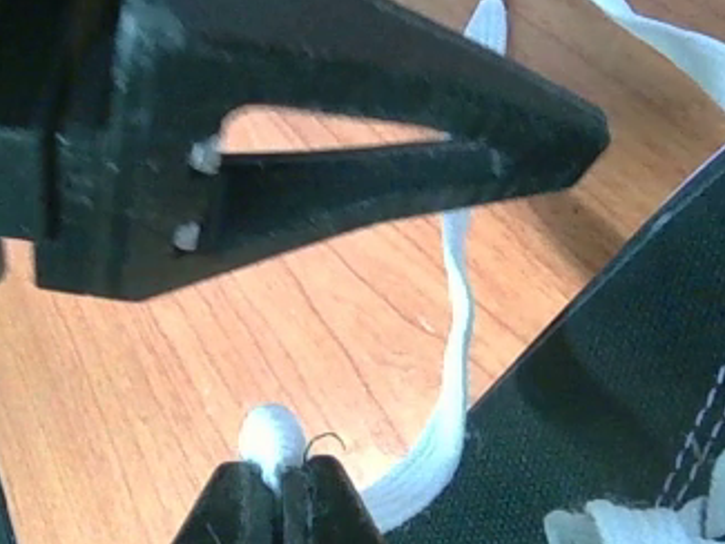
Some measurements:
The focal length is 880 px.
Is the spot at <5, 538> further away from the camera than the spot at <306, 306>?
(A) Yes
(B) No
(A) Yes
What is the depth value of the spot at <97, 150>?
(A) 16 cm
(B) 11 cm
(C) 7 cm
(B) 11 cm
Now find how far the spot at <527, 420> is from the spot at <97, 150>.
(A) 9 cm
(B) 4 cm
(A) 9 cm
